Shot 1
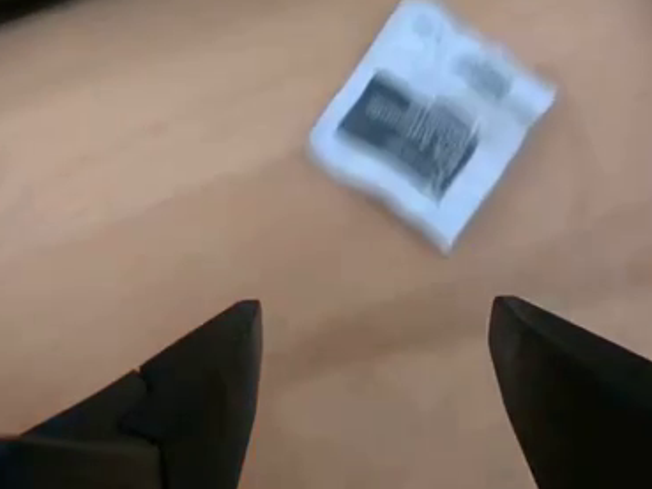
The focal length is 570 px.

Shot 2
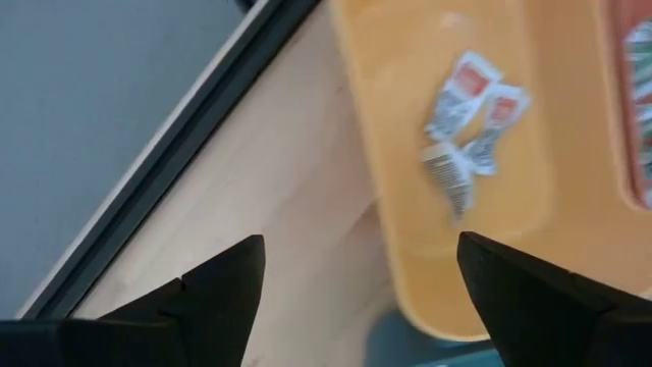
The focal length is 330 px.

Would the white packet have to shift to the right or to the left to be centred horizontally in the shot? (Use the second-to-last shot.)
left

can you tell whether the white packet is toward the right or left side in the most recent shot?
right

